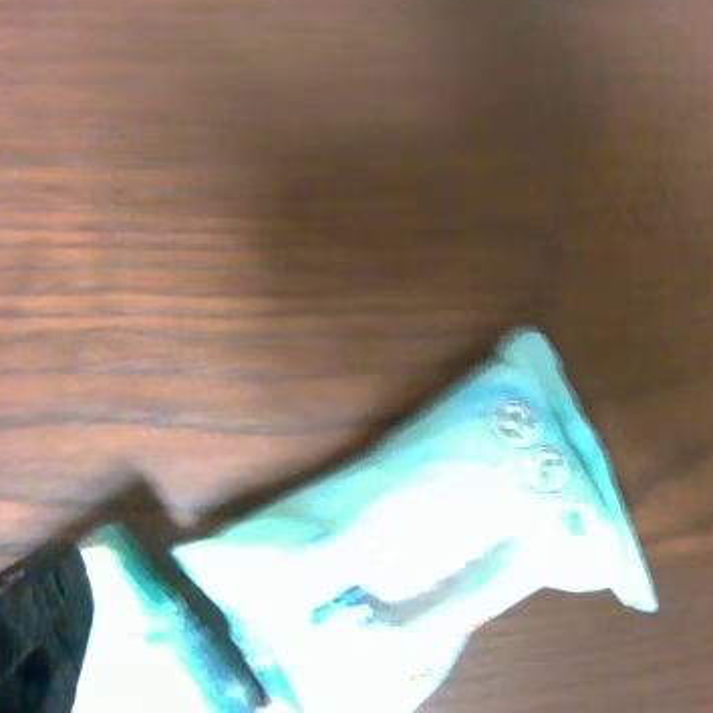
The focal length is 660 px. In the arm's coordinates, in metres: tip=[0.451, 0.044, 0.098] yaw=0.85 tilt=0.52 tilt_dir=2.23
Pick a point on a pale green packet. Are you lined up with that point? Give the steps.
Pale green packet: at (470, 518)
Spot straight below the gripper: (364, 506)
Gap right in the picture: about 0.027 m
Gap up in the picture: about -0.002 m
Picture right, in the arm's axes = (cos(yaw), sin(yaw)) = (cos(0.85), sin(0.85)) = (0.660, 0.751)
Picture up, in the arm's axes = (-sin(yaw), cos(yaw)) = (-0.751, 0.660)
Move = gap right * picture right + gap up * picture up = 0.027 * (0.660, 0.751) + (-0.002) * (-0.751, 0.660) = (0.019, 0.019) m
Target = tip + move = (0.451, 0.044) + (0.019, 0.019) = (0.470, 0.063) m
Length of the move = sqrt(0.019^2 + 0.019^2) = 0.027 m
Lined up (within 0.02 m)? 0.027 >= 0.02, so no
